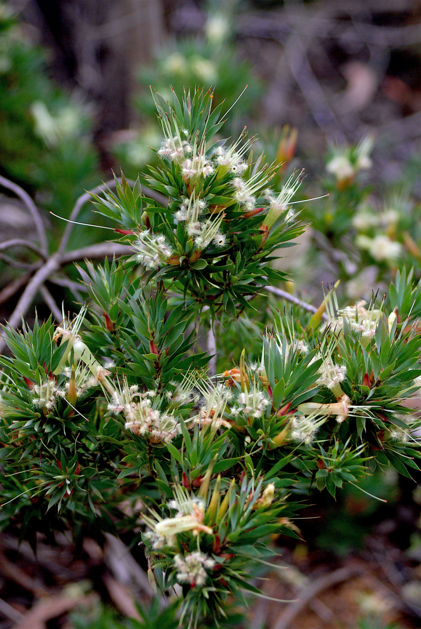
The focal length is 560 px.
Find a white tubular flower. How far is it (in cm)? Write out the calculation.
Location: (182, 525)
Edges: (155, 532), (202, 519)
Apparent size = sqrt((202 - 155)^2 + (532 - 519)^2) = 49 px
True size ≈ 3.2 cm
Depth = focal length * true size / apparent size = 560 * 3.2 / 49 = 36.6 cm
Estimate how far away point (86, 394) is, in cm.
43.8
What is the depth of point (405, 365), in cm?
41.8
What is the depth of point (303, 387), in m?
0.414
